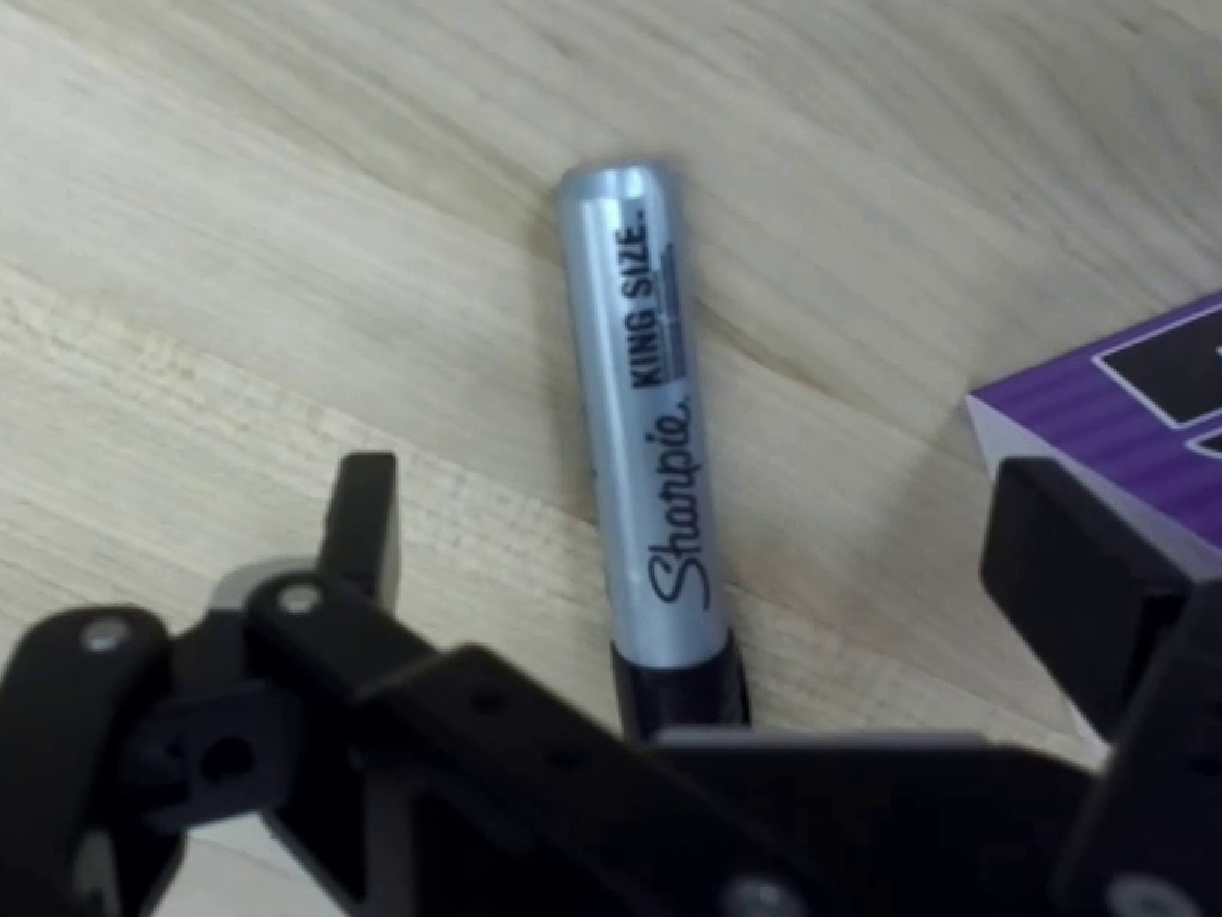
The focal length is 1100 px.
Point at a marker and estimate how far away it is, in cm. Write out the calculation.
Pixel: (621, 223)
Endpoints: (593, 455), (703, 440)
Span in the image = sqrt((703 - 593)**2 + (455 - 440)**2) = 111 px
Real span ~ 1.9 cm
Distance from the camera = focal length * real span / span in the image = 1100 * 1.9 / 111 = 18.8 cm
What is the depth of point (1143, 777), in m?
0.084
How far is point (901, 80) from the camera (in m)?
0.192
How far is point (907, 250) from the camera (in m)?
0.200
